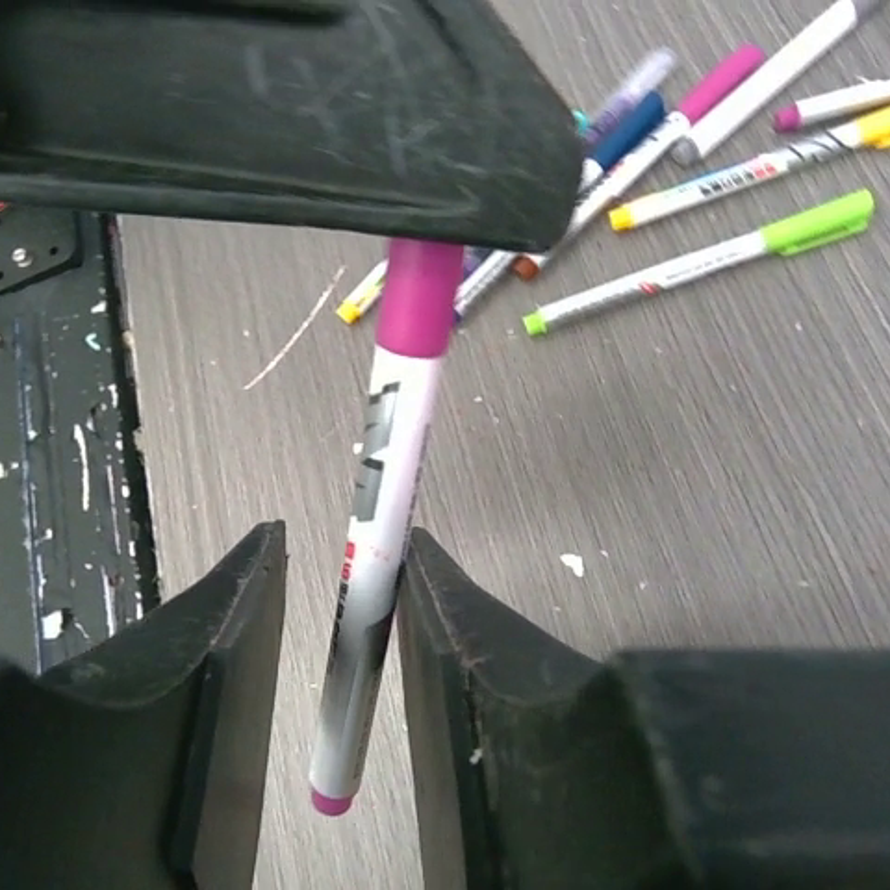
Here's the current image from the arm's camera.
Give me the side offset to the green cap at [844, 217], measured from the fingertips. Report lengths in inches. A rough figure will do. Should be 8 in to the right.
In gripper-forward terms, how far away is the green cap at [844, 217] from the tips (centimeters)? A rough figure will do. 17 cm ahead.
